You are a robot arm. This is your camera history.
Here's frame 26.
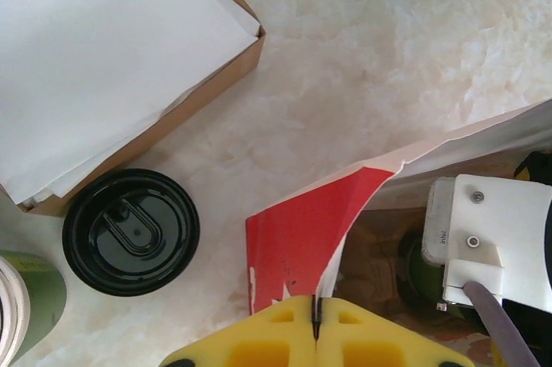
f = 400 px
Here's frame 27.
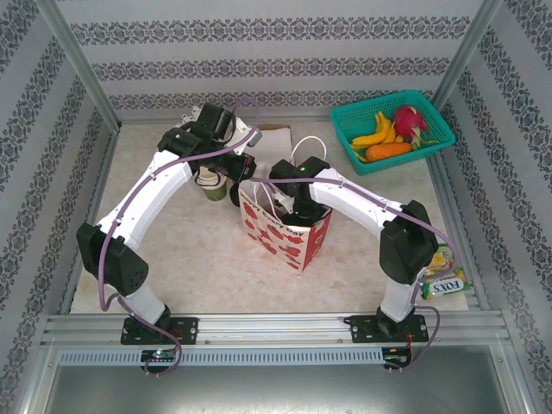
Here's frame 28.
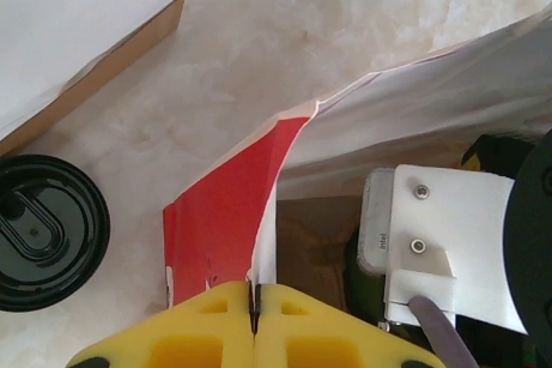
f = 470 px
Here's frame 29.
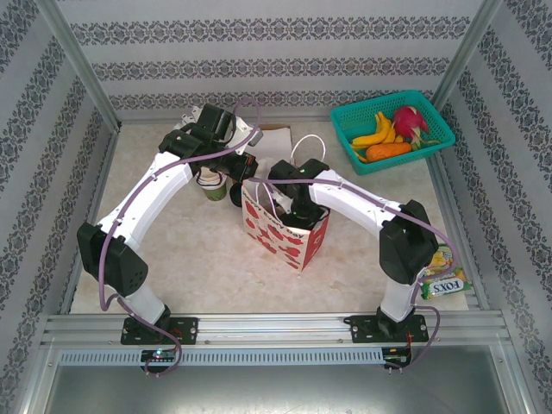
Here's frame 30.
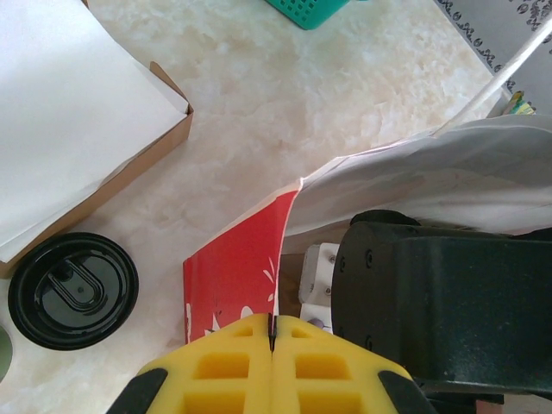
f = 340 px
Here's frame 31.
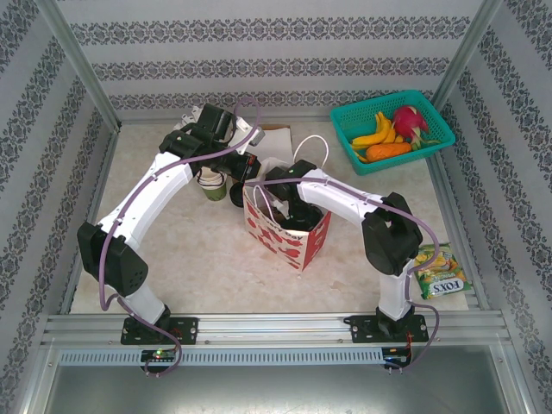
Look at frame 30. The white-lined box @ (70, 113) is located 27.6 cm from the end effector's fingertips.
